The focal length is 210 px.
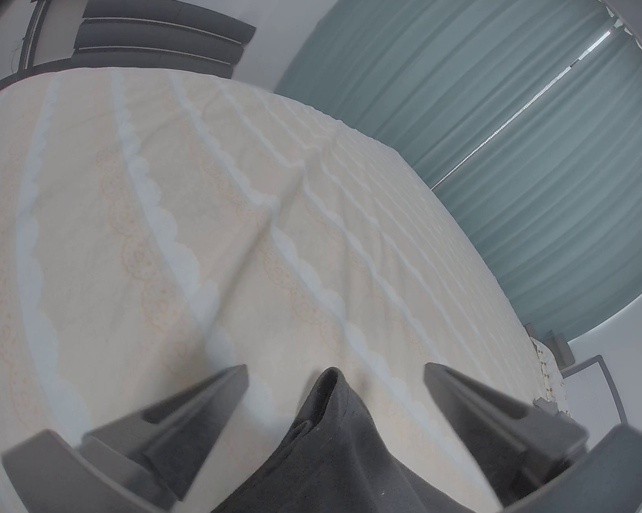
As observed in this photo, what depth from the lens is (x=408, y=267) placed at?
0.848ft

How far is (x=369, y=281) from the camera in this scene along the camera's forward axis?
0.618 feet

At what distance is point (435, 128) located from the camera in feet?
3.63

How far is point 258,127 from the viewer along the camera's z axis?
9.82 inches

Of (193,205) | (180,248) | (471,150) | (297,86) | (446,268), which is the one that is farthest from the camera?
(297,86)

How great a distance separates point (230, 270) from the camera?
0.11 m

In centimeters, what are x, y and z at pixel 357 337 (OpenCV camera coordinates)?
(2.6, 5.9, 14.1)

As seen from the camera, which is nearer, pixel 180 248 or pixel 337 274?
pixel 180 248

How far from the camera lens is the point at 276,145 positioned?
245mm

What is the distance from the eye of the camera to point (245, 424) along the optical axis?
7.4 cm

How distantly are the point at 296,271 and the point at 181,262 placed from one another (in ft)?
0.24

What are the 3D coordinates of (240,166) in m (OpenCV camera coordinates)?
(-0.075, -0.084, 0.179)

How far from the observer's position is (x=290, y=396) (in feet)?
0.30

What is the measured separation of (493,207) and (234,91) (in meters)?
1.45

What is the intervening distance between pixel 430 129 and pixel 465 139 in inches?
9.19

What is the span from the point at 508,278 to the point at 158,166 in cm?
173.4

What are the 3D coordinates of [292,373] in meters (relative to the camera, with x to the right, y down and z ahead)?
(-0.016, 0.063, 0.101)

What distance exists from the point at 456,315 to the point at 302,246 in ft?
0.88

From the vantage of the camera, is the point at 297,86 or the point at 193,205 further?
the point at 297,86

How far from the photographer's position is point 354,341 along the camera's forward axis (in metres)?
0.14

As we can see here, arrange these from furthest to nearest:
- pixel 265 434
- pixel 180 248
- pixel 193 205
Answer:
pixel 193 205 → pixel 180 248 → pixel 265 434

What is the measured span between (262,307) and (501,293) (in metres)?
1.14

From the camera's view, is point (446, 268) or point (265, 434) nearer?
point (265, 434)
